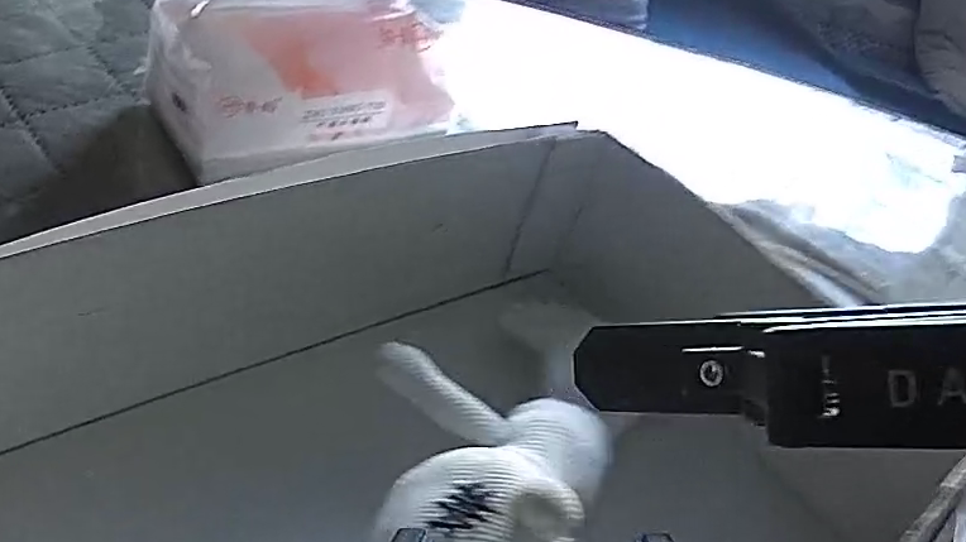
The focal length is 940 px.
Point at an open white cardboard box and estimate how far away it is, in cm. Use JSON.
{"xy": [224, 271], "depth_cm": 26.0}
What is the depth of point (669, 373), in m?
0.163
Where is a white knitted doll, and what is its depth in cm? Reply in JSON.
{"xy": [516, 513], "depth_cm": 22.0}
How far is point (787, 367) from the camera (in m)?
0.137
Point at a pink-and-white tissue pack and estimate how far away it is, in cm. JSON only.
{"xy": [302, 68], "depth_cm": 35.2}
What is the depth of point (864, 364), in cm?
12.9
